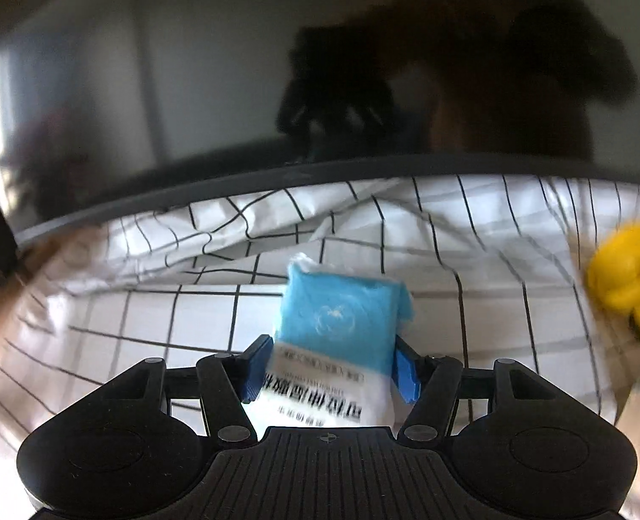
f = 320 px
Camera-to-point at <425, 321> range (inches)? Approximately 7.7 in.
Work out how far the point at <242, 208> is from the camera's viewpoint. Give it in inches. I'd say 10.3 in.
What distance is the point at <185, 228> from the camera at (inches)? Roughly 10.8 in.
